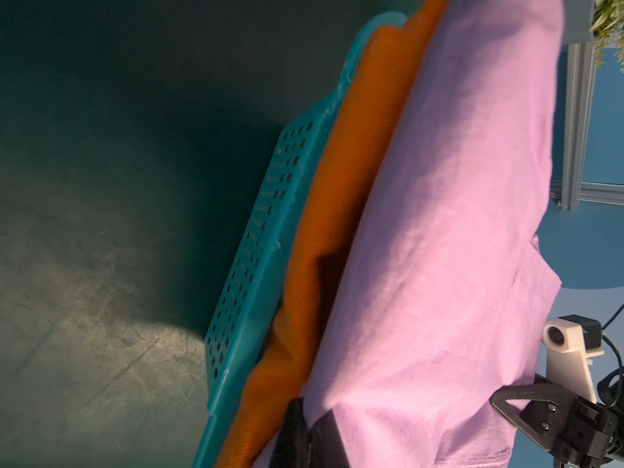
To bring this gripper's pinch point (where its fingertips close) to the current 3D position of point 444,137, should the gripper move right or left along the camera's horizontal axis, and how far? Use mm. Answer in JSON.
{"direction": "right", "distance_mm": 31}

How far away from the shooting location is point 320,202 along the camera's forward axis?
9.0cm

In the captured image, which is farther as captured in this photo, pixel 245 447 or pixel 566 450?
pixel 566 450

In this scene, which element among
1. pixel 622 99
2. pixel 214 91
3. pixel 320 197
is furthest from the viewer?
pixel 622 99

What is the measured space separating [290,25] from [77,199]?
0.18m

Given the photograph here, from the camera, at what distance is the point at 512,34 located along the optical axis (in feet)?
0.21

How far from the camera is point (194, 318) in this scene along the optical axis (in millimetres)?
215

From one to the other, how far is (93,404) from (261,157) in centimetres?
21.0

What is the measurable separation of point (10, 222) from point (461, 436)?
38.6 centimetres

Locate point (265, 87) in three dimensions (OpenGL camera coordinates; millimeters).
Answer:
(-35, 103, -202)

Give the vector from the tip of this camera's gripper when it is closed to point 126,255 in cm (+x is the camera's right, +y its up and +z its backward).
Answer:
(-12.4, 4.0, -8.1)

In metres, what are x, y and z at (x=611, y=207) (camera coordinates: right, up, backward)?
(0.749, 0.062, -0.645)

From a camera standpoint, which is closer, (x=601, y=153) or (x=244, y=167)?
(x=244, y=167)

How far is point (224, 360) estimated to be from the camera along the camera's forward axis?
0.405ft

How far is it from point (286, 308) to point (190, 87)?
0.15m

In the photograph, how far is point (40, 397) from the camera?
6.51 inches

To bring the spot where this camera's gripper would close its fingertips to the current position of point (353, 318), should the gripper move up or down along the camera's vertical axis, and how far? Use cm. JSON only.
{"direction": "up", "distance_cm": 3.0}

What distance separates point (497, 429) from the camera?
0.911ft

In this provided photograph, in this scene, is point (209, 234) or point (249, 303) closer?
point (249, 303)

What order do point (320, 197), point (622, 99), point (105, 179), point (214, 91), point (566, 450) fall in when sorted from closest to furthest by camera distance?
point (320, 197) → point (105, 179) → point (214, 91) → point (566, 450) → point (622, 99)

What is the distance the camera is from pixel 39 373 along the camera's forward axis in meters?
0.16

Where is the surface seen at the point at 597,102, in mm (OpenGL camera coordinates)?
(544, 234, -500)

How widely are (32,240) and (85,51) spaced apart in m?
0.10

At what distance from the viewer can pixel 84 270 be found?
0.16 m

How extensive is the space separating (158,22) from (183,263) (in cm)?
14.1

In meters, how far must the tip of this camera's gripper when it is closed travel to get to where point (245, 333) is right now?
0.04

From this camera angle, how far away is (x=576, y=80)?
439mm
